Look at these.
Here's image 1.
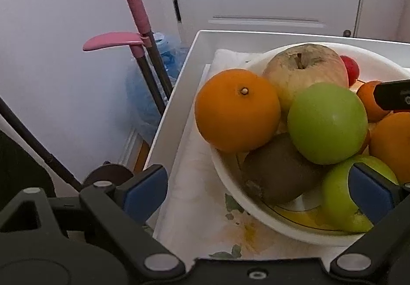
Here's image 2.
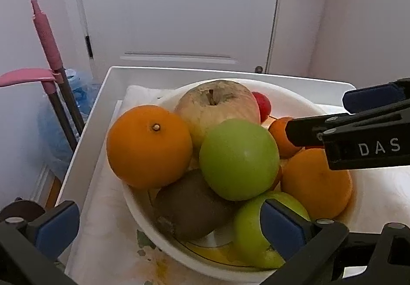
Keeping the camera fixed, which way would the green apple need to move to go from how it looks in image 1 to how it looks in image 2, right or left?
Left.

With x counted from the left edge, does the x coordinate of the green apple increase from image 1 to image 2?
No.

